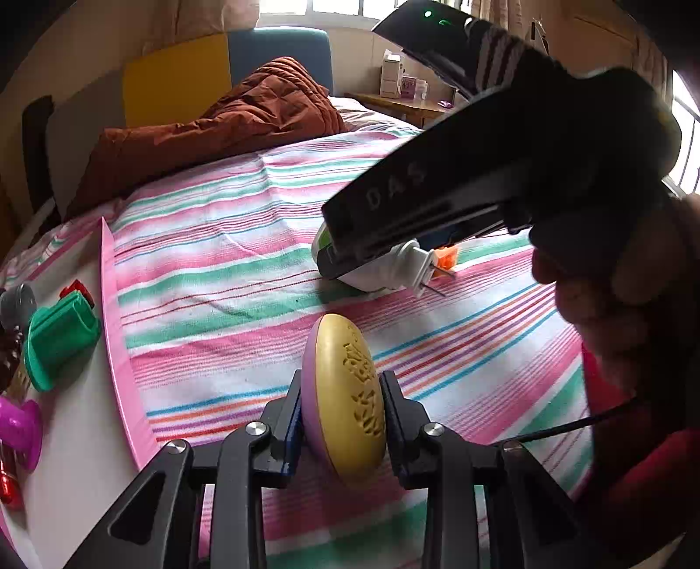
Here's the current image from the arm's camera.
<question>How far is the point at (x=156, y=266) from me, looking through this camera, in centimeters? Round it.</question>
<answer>18 cm.</answer>
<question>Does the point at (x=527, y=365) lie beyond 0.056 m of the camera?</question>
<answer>Yes.</answer>
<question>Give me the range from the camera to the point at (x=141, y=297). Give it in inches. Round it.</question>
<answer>6 in.</answer>
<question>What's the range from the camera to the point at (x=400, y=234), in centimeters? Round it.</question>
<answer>8 cm.</answer>
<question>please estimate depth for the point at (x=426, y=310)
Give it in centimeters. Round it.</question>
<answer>16 cm.</answer>
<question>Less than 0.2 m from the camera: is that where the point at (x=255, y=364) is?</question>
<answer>Yes.</answer>
